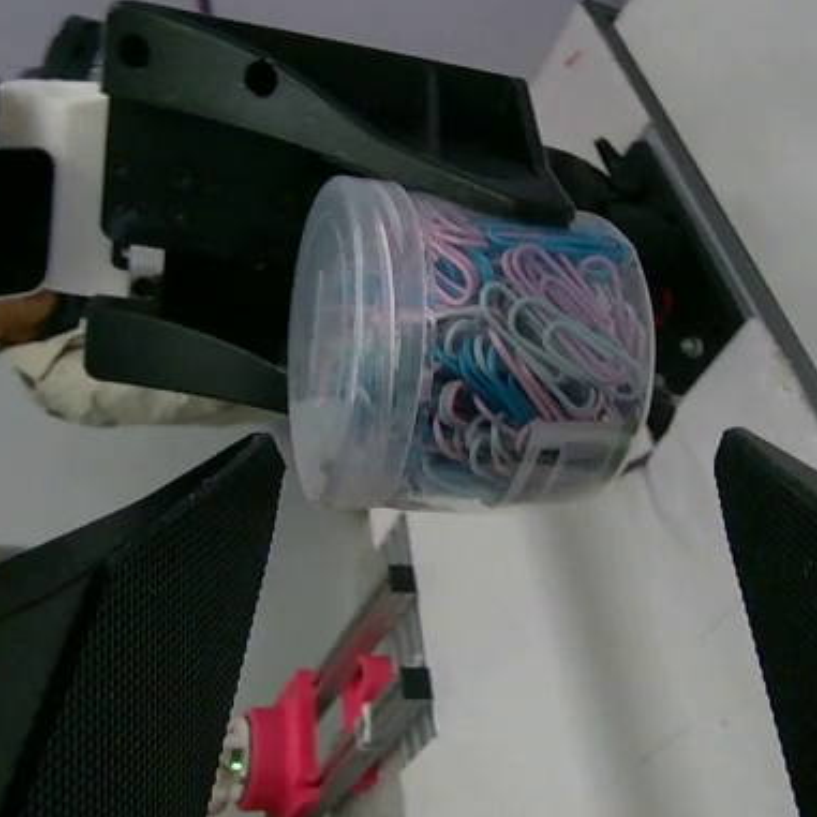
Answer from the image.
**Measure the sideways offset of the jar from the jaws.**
Left: 0.004 meters

